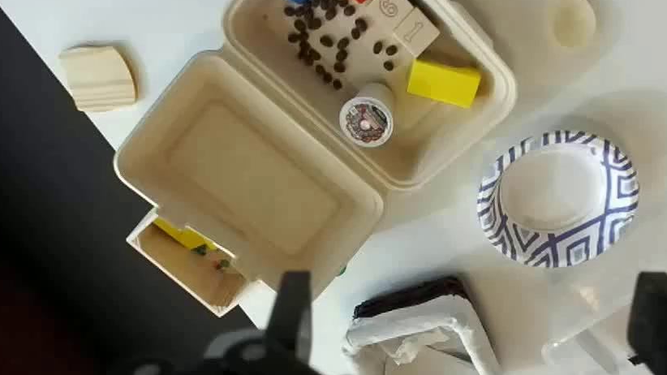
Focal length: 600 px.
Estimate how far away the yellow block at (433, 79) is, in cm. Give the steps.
Actual size ≈ 6.2 cm
Edge pixels: (410, 73), (476, 90)
Size in pixels = sqrt((476 - 410)^2 + (90 - 73)^2) = 68 px
Distance = focal length * actual size / size in pixels = 600 * 6.2 / 68 = 54.7 cm
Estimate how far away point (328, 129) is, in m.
0.563
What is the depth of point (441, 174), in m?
0.620
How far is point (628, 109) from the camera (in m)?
0.562
